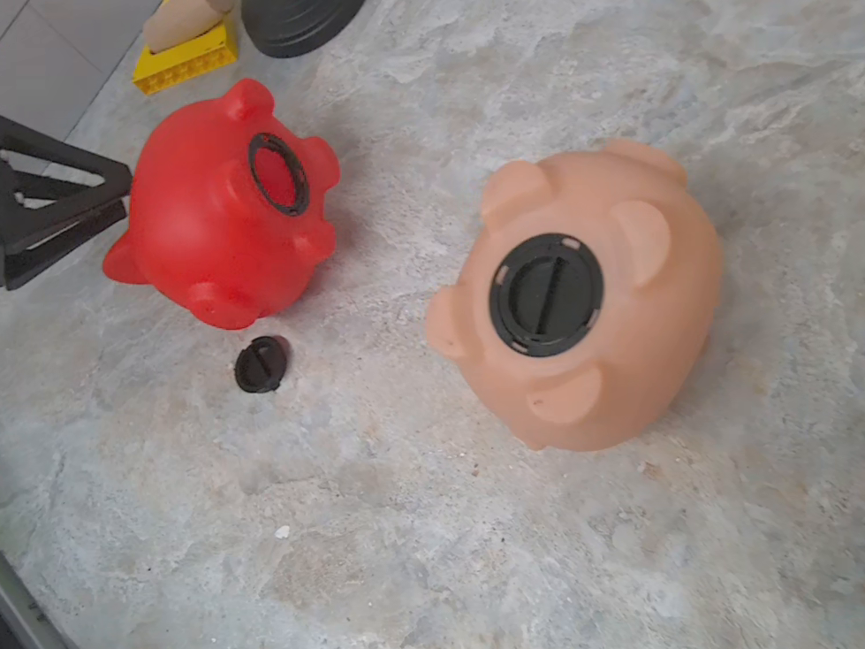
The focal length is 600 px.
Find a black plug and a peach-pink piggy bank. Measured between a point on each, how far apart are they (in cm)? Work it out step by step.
Black plug: pixel (263, 366), depth ≈ 37.3 cm
Peach-pink piggy bank: pixel (575, 300), depth ≈ 21.8 cm
Difference across the image ≈ 16.9 cm
Depth difference = 37.3 - 21.8 = 15.5 cm
Distance = √(difference across the image² + depth difference²) = √(16.9² + 15.5²) = 22.9 cm
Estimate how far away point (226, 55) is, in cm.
49.0
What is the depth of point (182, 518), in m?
0.364
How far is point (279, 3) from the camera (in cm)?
46.8
